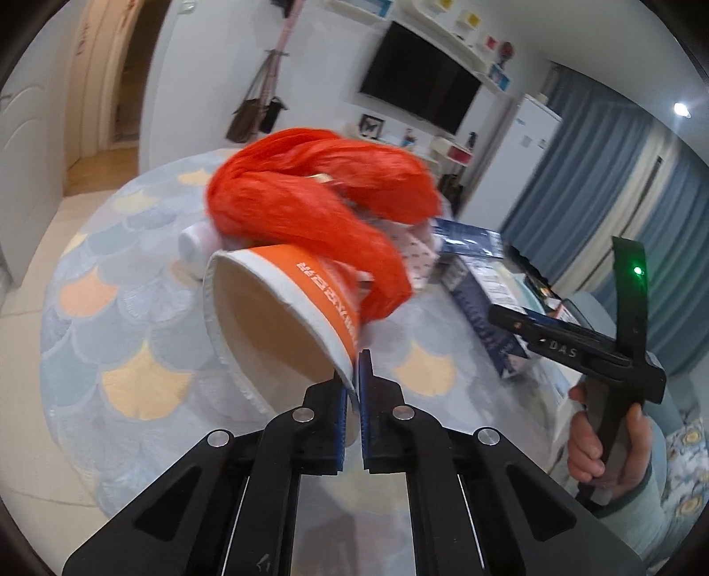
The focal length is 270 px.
Input: Kindly provide the distance between the surface at (392, 484) and the surface at (201, 254). Measure in inches. Number only.
Output: 7.5
Input: Kindly provide the distance between the surface at (551, 103) and the surface at (184, 430). Measure in inches. Number only.
Output: 142.9
Input: Kindly provide the distance between the surface at (164, 387) and the surface at (325, 173). Measure in inches. Number only.
Output: 6.9
Input: Does the surface at (201, 254) sit beyond the 3.5 inches mark from the camera?
Output: yes
Input: I'd like the distance from the camera to the surface at (566, 319). Measure in inches. Number only.
Output: 42.4
Input: Can you tell how far the surface at (551, 103) is from the camera? Measure in inches. Number only.
Output: 73.7
Input: What's the range from the camera to the surface at (164, 387)? Measure in inches. Number only.
Output: 4.8
